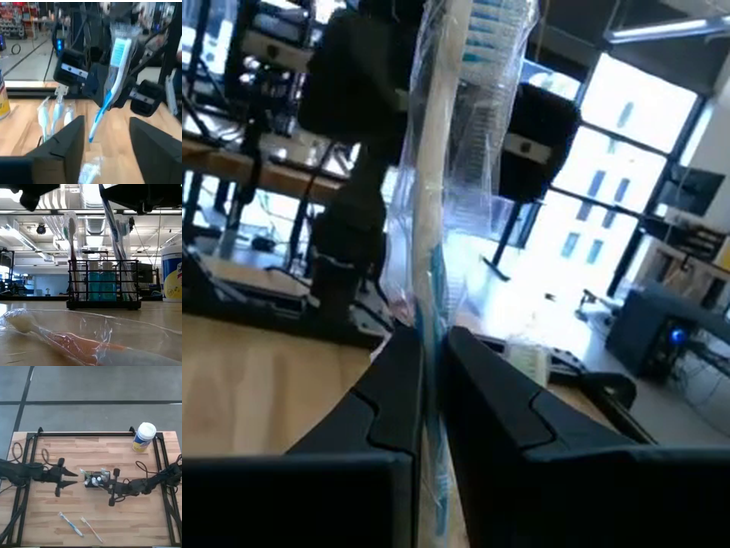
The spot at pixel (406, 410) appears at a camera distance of 0.07 meters.
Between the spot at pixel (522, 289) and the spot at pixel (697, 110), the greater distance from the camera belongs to the spot at pixel (697, 110).
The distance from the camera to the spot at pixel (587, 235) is 4.97 meters.
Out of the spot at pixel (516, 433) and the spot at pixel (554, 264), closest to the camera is the spot at pixel (516, 433).
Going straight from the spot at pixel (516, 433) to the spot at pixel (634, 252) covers 4.64 meters.
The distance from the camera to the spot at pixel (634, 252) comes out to 4.45 meters.
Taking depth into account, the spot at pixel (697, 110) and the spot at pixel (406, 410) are 5.53 meters apart.
